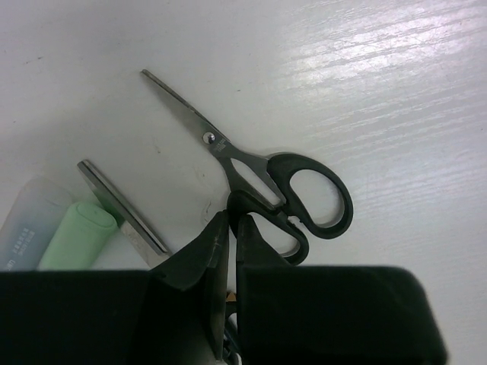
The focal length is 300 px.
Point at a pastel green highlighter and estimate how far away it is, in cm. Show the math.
Position in the image: (87, 226)
Opposite edges: (57, 231), (98, 253)
Apparent span = sqrt((98 - 57)^2 + (253 - 231)^2) = 47 px
Actual span ≈ 2.2 cm
Distance from the camera = focal length * actual span / apparent span = 300 * 2.2 / 47 = 14.0 cm
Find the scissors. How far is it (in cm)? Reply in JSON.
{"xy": [276, 170], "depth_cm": 13.9}
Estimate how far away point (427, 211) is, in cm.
14.5
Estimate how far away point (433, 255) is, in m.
0.156
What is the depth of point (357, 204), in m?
0.145
